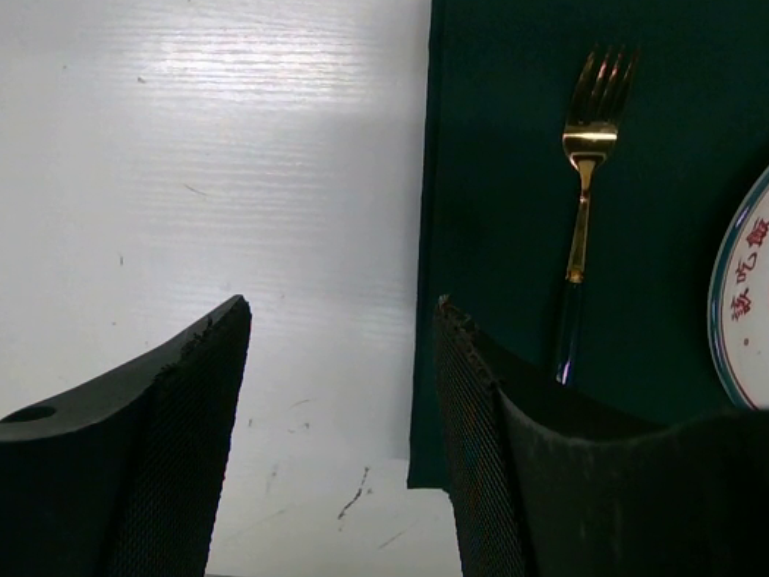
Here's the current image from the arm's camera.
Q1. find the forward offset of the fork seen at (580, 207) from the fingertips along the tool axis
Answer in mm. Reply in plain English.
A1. Along the gripper's pointing direction, the fork seen at (580, 207) lies ahead of the fingertips by 102 mm.

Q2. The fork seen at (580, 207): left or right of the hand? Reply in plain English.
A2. To bring the tool in line with the fork seen at (580, 207), nudge it right.

